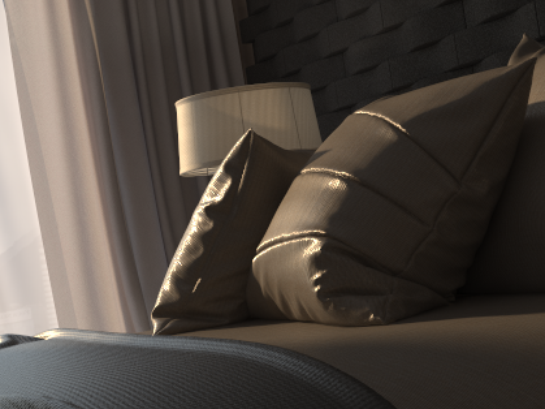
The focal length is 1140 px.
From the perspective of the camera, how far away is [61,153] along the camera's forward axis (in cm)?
447

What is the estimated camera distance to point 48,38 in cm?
449

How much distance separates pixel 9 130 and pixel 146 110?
0.55 m

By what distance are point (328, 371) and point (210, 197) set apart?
1.08 metres

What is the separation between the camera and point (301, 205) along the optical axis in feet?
6.59

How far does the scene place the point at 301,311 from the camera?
2024 millimetres

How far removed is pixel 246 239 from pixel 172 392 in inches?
38.8

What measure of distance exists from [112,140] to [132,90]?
0.21 m

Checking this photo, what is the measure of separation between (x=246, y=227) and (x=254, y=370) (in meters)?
0.93

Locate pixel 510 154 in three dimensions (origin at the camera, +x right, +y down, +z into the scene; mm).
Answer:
(406, -85, 1938)

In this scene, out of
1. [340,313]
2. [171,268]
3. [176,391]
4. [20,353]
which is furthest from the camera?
[171,268]

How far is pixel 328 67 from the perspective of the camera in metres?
4.15

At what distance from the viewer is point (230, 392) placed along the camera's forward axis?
1.27 metres

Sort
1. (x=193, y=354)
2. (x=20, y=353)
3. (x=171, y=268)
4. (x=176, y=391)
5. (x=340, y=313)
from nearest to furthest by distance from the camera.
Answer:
(x=176, y=391) → (x=193, y=354) → (x=340, y=313) → (x=20, y=353) → (x=171, y=268)

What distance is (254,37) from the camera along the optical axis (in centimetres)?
472

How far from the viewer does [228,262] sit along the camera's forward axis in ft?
7.51

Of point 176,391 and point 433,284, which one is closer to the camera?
point 176,391

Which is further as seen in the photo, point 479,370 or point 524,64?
point 524,64

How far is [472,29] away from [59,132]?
6.14ft

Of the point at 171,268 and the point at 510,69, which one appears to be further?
the point at 171,268

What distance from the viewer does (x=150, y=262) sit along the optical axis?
4.54m

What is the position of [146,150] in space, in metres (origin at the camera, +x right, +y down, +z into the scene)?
(-0.50, -0.22, 4.59)

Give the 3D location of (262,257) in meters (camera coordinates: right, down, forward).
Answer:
(-0.02, 0.10, 2.14)
